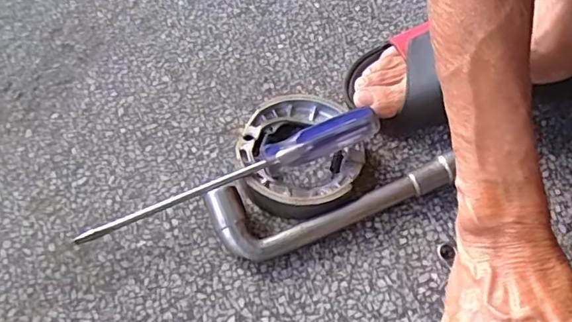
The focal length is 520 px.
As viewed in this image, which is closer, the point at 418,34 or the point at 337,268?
the point at 337,268

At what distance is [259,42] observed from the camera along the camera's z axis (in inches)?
20.04

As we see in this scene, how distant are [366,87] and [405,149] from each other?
2.43 inches

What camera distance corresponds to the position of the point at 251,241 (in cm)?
37.2

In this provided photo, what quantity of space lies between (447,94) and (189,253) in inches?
8.43

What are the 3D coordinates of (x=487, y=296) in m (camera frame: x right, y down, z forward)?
(0.111, 0.074, 0.287)

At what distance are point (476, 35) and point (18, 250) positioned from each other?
1.131 ft

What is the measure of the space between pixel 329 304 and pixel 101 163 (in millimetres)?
214

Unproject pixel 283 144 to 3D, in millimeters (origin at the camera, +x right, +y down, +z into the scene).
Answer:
(-2, -13, 394)

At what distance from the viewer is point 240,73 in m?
0.485

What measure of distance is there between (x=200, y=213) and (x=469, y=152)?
0.206m

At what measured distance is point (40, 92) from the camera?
467 millimetres

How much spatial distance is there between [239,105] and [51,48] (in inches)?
7.65

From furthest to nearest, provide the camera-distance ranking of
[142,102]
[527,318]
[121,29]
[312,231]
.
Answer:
[121,29] → [142,102] → [312,231] → [527,318]

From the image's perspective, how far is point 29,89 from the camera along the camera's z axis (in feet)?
1.537

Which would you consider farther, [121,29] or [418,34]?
[121,29]

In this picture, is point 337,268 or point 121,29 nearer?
point 337,268

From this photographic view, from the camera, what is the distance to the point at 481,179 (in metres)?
0.292

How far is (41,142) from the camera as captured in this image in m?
0.439

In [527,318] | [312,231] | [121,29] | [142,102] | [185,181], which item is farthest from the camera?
[121,29]

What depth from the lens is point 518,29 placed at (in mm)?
281

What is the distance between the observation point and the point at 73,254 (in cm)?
38.4

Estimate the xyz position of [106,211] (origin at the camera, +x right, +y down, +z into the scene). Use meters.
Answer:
(-0.138, 0.039, 0.404)
